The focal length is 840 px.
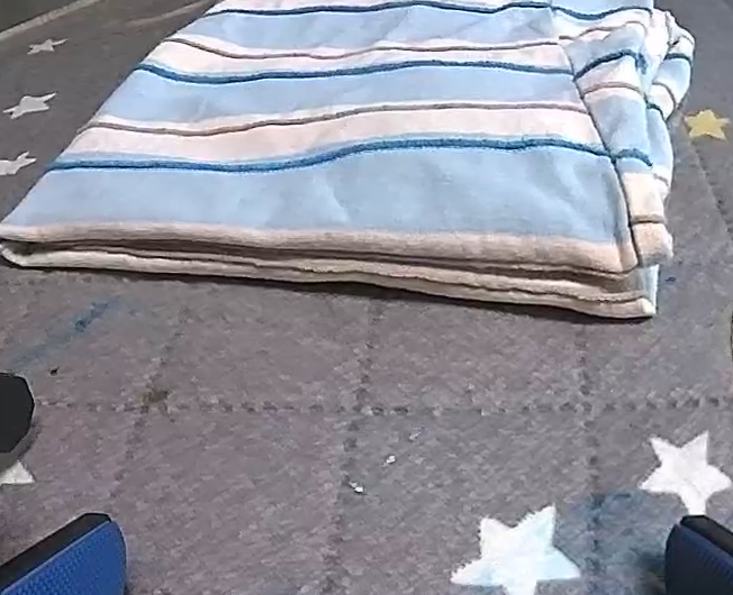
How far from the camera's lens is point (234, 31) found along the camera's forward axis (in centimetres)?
33.6

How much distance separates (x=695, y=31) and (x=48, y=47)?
338 millimetres

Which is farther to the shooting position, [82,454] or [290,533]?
[82,454]

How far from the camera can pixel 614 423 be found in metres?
0.183

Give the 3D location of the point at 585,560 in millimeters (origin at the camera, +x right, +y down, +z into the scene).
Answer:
(43, 52, 156)

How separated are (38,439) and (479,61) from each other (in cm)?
18.9

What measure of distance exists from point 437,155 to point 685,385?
3.52 inches

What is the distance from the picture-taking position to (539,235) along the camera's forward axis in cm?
20.2

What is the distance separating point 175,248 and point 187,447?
0.067 meters

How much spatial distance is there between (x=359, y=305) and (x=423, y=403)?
0.041m

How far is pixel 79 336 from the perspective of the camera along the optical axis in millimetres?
225

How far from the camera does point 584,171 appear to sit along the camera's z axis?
212 mm

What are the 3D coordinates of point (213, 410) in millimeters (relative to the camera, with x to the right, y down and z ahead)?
(-37, 27, 199)

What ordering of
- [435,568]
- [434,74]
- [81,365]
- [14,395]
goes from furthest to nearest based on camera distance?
[434,74] > [81,365] > [14,395] > [435,568]

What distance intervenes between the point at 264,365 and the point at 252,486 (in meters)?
0.039

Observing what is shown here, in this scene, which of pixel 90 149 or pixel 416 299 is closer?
pixel 416 299

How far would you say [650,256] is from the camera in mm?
194

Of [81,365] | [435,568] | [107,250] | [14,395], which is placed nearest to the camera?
[435,568]

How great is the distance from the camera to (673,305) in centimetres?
21.4

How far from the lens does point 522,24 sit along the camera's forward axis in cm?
31.0

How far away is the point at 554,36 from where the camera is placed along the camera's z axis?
0.297 metres

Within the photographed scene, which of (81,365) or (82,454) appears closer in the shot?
(82,454)

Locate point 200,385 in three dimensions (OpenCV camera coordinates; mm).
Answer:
(-41, 22, 206)
